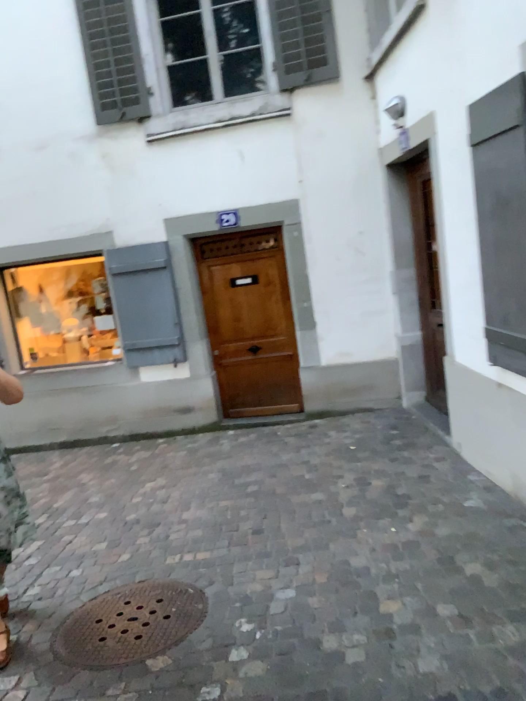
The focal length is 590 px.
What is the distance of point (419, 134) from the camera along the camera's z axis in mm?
4203

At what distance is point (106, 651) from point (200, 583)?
23.0 inches

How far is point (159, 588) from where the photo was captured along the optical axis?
303 centimetres

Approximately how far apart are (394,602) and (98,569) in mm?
1722

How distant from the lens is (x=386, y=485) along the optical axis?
3869mm

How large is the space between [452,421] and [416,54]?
2623 mm

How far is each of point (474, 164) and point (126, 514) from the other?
10.5 ft

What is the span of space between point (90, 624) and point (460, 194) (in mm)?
3090

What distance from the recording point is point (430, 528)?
10.4 ft

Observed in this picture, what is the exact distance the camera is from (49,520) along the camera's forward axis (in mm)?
4297

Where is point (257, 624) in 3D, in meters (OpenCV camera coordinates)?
(-0.02, 1.23, 2.56)

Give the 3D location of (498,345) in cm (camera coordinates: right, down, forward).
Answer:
(129, 1, 320)

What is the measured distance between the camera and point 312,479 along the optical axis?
421 cm

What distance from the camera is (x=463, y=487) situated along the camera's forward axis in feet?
11.9

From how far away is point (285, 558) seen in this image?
3.10 metres

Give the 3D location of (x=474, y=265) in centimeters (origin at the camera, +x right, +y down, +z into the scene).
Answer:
(127, -46, 351)

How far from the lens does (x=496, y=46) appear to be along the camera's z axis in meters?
2.88

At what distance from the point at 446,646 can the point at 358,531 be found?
42.6 inches
